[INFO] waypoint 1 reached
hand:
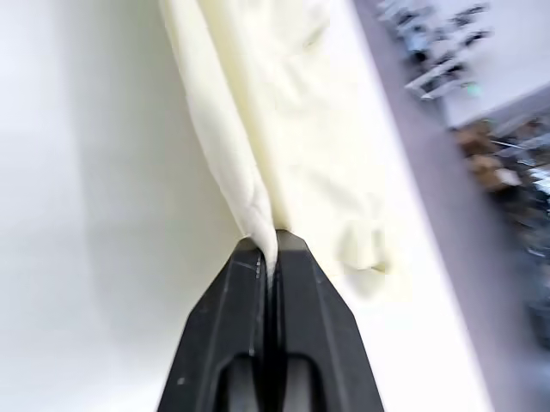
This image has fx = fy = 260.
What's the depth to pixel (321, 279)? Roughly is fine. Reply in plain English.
65mm or so.
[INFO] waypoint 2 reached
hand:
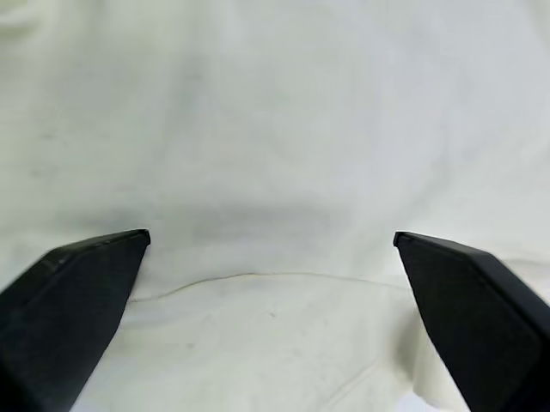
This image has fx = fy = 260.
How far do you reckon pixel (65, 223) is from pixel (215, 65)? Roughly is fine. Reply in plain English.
Roughly 80mm in a straight line.
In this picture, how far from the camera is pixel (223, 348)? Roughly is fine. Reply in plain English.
That's 106mm.
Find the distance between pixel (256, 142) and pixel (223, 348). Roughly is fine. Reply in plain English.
86mm
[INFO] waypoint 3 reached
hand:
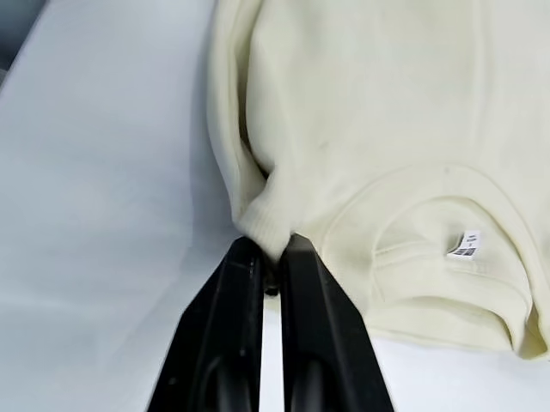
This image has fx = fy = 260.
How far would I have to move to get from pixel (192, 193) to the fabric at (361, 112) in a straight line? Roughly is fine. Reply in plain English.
My estimate is 73mm.
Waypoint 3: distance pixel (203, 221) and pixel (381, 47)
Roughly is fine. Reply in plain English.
I get 100mm.
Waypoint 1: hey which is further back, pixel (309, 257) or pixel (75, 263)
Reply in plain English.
That's pixel (75, 263).
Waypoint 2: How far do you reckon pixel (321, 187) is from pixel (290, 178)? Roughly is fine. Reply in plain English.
Roughly 15mm.
